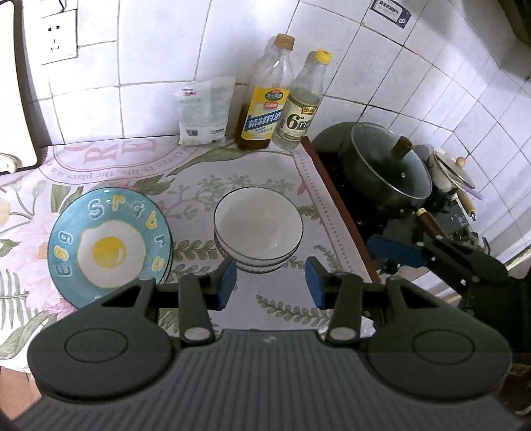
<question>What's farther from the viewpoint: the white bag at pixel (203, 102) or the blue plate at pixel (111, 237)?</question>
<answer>the white bag</answer>
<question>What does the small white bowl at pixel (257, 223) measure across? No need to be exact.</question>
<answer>around 114 millimetres</answer>
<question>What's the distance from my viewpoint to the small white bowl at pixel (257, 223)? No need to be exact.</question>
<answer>around 324 millimetres</answer>
